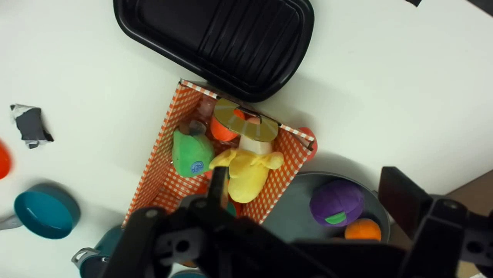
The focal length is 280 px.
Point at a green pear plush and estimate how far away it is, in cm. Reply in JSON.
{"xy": [192, 151], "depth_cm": 38.1}
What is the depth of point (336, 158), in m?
0.46
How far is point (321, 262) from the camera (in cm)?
8.2
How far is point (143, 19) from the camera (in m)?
0.40
